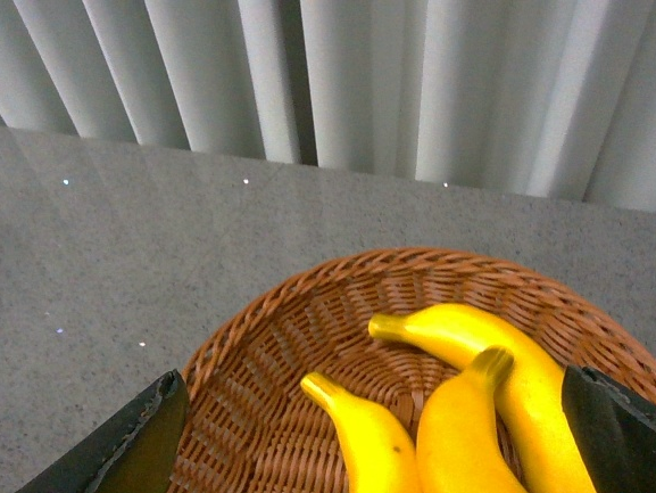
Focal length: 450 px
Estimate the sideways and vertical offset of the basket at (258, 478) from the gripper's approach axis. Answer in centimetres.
left by 4.6 cm / down by 15.7 cm
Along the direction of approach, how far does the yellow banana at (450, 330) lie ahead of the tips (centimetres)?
14.9 cm
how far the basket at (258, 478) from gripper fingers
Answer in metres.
0.186 m
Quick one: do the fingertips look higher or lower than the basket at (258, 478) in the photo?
higher
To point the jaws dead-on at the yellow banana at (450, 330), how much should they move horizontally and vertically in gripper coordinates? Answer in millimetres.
right by 69 mm / down by 97 mm
